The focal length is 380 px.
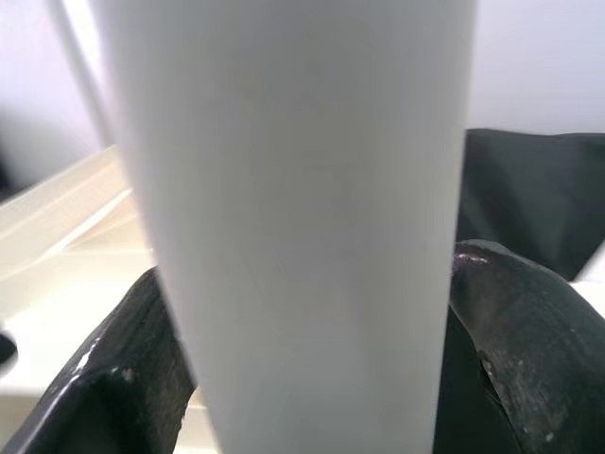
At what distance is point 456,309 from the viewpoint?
0.083m

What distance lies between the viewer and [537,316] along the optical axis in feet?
0.206

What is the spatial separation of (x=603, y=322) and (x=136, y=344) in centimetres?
7.4

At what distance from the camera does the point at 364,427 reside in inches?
2.58

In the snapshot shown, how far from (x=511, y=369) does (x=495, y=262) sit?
0.019 metres

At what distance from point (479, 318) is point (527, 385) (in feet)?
0.050

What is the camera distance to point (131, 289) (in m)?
0.071

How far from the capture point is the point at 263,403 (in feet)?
0.199

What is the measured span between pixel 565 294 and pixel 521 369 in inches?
0.58

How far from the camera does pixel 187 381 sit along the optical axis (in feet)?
0.227

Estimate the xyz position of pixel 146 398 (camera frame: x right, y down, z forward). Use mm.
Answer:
(-25, 29, 61)

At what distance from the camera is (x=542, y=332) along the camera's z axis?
6.2cm

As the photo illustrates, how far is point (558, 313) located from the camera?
0.061 metres

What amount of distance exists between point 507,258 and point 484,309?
0.011 meters

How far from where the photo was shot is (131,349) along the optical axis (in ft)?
0.197

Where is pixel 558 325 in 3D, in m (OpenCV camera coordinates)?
(0.040, 0.017, 0.060)

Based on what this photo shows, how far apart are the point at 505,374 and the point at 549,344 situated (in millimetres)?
12

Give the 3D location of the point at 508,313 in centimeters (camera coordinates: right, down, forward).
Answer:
(3.7, 1.7, 6.8)
